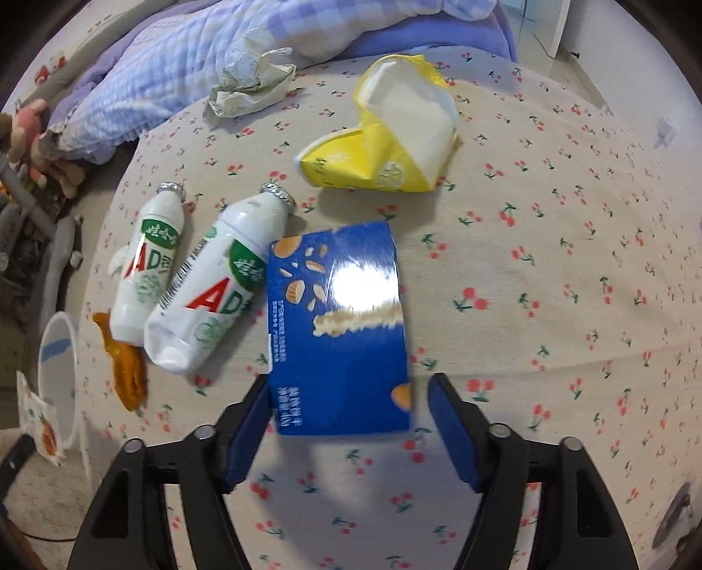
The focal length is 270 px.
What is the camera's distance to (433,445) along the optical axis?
0.114 meters

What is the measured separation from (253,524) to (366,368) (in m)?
0.118

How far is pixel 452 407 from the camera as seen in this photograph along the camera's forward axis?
8.7 centimetres

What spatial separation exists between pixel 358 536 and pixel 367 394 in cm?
8.4

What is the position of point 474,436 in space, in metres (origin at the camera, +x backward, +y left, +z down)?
(-0.071, -0.038, 0.040)

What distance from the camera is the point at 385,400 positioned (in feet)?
0.348

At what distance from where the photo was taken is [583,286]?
123 millimetres

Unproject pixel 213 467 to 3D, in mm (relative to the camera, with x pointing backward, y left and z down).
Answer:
(-61, 41, 46)

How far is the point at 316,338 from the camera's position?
11.2 cm

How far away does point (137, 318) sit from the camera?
122 millimetres

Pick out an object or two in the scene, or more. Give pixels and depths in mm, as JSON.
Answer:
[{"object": "cherry-print table", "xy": [549, 263], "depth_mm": 129}, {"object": "yellow carton", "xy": [386, 145], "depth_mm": 101}, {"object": "blue carton", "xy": [338, 325], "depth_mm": 112}]

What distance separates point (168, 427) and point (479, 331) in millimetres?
192

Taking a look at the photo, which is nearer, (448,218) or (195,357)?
(195,357)

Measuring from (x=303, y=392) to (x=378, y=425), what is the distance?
0.035m

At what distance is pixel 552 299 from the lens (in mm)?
124

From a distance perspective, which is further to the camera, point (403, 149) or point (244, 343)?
point (244, 343)

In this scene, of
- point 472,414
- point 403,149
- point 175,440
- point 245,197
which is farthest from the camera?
point 245,197

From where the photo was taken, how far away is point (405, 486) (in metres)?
0.110
